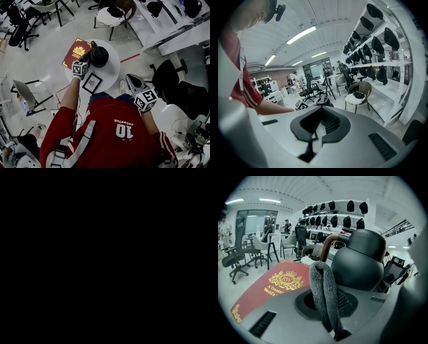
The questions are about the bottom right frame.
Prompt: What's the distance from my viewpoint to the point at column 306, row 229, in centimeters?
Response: roughly 87.4 centimeters

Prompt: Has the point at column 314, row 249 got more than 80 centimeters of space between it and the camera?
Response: yes

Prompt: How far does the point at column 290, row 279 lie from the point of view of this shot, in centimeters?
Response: roughly 12.8 centimeters

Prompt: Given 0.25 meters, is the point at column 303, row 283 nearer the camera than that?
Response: yes

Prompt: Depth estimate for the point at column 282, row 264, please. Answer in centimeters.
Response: roughly 17.4 centimeters

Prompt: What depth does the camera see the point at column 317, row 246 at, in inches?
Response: roughly 44.5 inches

